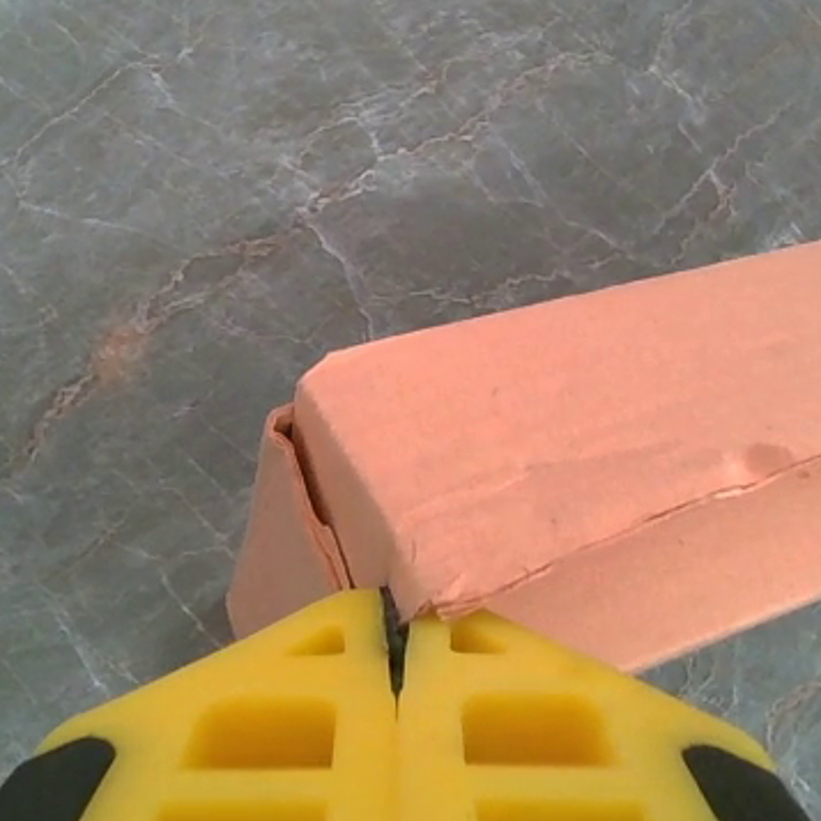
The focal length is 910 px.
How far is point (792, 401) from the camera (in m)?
0.112
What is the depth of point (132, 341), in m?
0.212
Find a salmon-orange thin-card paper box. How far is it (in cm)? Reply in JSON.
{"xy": [642, 467], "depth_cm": 10.2}
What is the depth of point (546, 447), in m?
0.104
